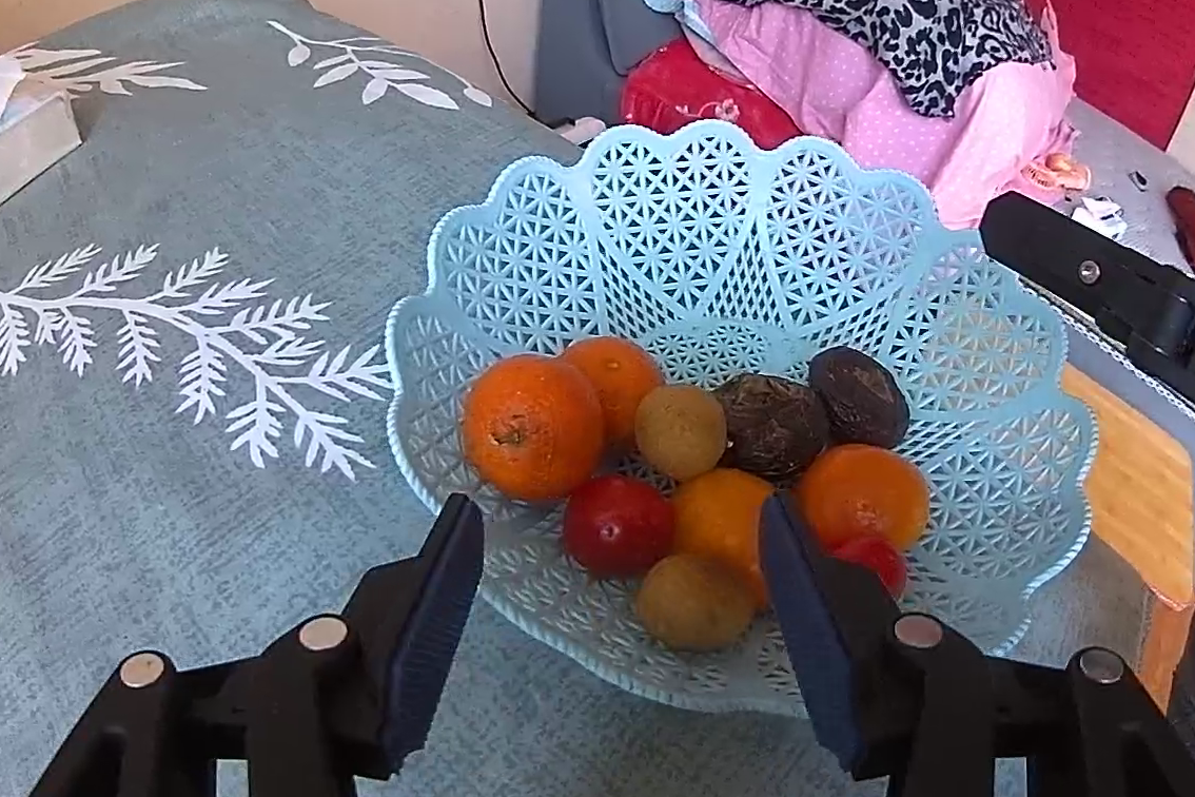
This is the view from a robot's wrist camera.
In reality, the brown fruit at (682, 423) is 2.4 cm wide.
The pale blue lattice fruit basket at (700, 247) appears at a camera distance of 25.9 cm.
The brown fruit at (682, 423) has a depth from the camera of 17.0 cm.
